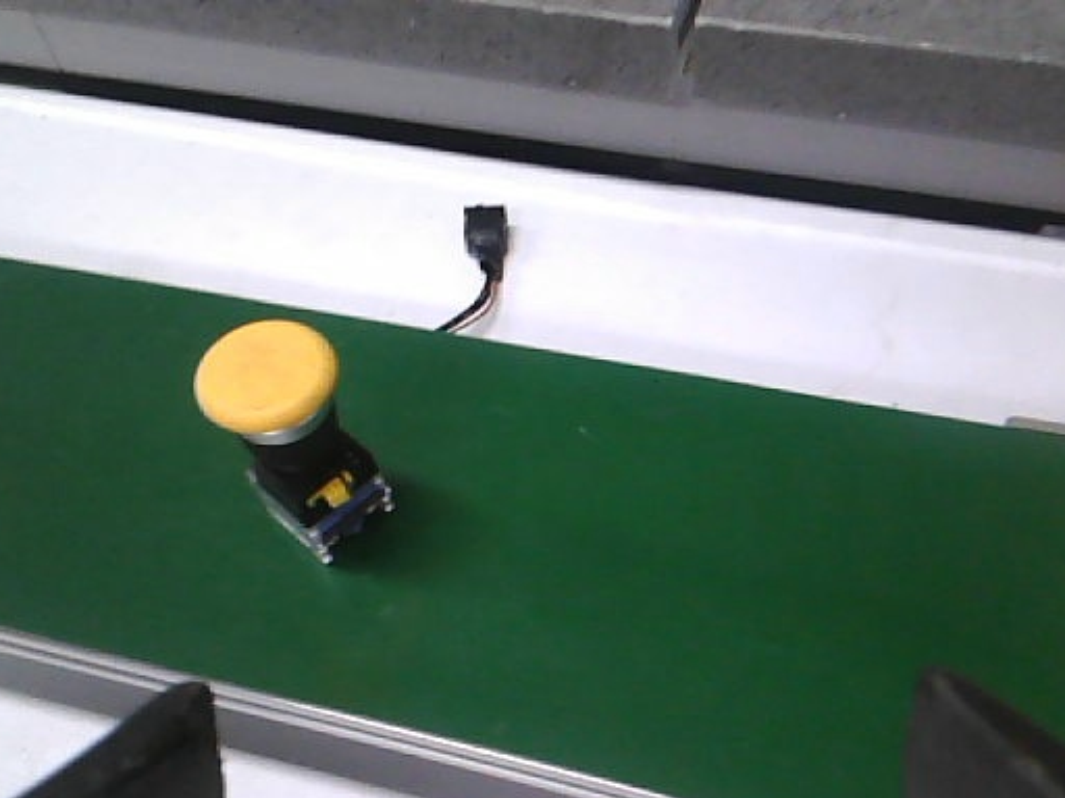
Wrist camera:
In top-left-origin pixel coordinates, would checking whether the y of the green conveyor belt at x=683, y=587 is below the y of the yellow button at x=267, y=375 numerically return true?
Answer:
no
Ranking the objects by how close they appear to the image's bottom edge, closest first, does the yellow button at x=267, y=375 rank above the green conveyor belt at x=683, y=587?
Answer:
no
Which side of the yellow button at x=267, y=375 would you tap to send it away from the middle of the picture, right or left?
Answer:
right
